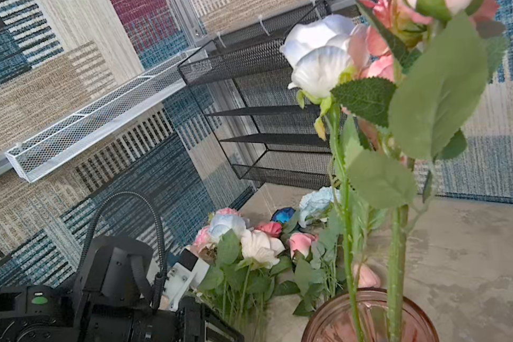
Q1. teleop here, will the big leaf at (435,100) fit between the pads at 10 centimetres open? Reply YES or NO.
A1. YES

Q2. The big leaf at (435,100) is how far from the camera? Round it.
A2. 20 centimetres

